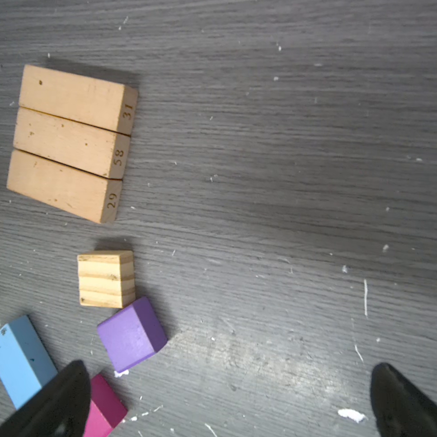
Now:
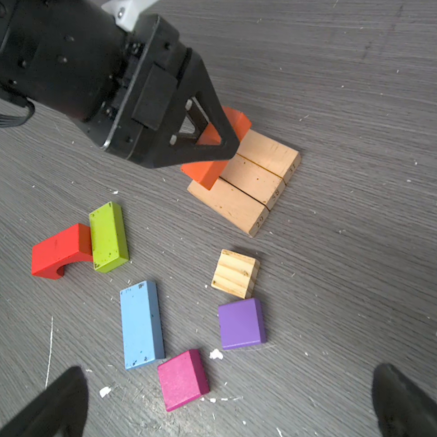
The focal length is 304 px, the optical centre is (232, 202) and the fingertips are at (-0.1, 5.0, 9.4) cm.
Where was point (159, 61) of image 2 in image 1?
out of view
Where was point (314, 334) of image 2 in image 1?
[215, 314]
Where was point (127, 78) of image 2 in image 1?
out of view
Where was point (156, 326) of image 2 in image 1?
[44, 366]
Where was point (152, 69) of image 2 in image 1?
out of view
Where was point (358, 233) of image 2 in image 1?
[232, 173]
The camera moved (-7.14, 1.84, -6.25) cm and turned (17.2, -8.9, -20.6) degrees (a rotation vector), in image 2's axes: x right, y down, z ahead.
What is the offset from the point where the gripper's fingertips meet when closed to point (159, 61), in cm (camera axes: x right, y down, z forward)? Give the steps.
In image 1: out of view, so can't triangulate
Estimated depth ~ 14.6 cm
Right of the camera ~ -3.5 cm
Down from the camera ~ -6.3 cm
Offset = (right, down, depth) - fingertips = (-3.5, -6.3, 14.6) - (-0.1, 5.0, 9.4) = (-3.4, -11.3, 5.2) cm
Between the fingers? no
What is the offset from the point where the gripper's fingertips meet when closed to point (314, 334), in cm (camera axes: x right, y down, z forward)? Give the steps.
In image 1: (215, 314)
Lens distortion: small
With the camera's turn undone = (215, 314) rotated by (-17.2, 8.9, 20.6) degrees = (200, 424)
Shift in x = 200 - 314 = -114 px
Pixels from centre = 200 - 232 = -32 px
Depth = (focal length * move right - pixels from centre * move ahead) / shift = (304 * (-7.14) - (-32) * (-6.25)) / (-114) = (-2170.56 - 200) / (-114) = -2370.56 / (-114) = 20.8 cm
Right of the camera ~ 5.7 cm
Down from the camera ~ 8.5 cm
Offset = (right, down, depth) - fingertips = (5.7, 8.5, 20.8) - (-0.1, 5.0, 9.4) = (5.8, 3.5, 11.4) cm
Between the fingers? no
